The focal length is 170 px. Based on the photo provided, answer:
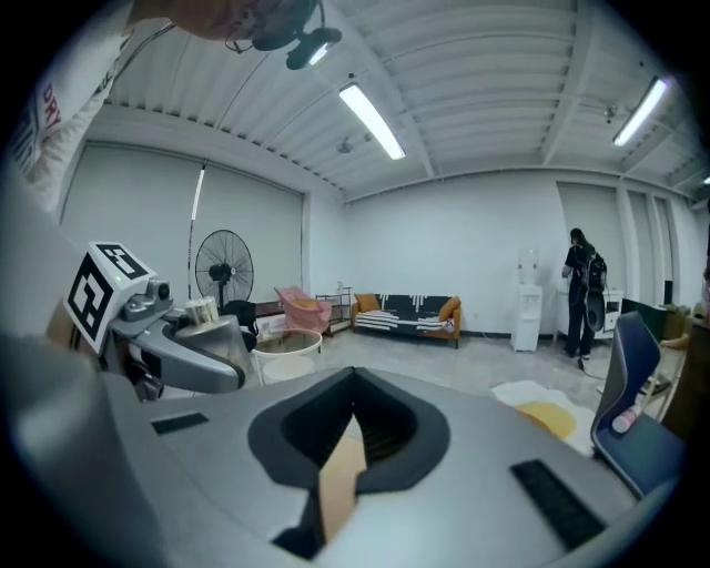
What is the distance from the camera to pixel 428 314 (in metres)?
2.579

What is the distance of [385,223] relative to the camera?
318.1 centimetres

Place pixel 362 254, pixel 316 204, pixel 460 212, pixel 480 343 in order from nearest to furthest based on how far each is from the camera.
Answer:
pixel 480 343 → pixel 460 212 → pixel 316 204 → pixel 362 254

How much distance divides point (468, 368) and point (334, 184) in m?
3.856

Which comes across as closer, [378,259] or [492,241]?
[492,241]

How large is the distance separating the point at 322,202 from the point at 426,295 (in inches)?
104.19

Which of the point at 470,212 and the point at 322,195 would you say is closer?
the point at 470,212

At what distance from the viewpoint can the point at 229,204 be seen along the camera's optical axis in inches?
72.66

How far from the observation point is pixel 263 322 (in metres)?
2.268

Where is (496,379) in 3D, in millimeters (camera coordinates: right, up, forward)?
(1332, -909, 1199)

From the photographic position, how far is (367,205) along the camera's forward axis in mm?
3379

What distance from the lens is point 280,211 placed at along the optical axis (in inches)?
100.36

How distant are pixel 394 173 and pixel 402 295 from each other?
7.632 feet

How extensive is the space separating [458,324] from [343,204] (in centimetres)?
330.2

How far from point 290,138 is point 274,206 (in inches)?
43.39

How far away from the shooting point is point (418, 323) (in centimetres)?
221.5

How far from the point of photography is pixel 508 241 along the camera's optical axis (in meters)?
2.035

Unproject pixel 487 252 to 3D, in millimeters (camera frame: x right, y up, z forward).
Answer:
(2056, 531, 2232)

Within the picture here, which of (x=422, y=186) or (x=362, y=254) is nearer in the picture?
(x=422, y=186)

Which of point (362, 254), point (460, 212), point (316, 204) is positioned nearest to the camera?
point (460, 212)

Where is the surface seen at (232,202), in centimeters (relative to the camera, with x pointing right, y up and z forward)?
(-177.6, 117.8, 187.9)

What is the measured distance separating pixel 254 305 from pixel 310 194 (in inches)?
85.10

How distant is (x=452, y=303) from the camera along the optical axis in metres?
2.089
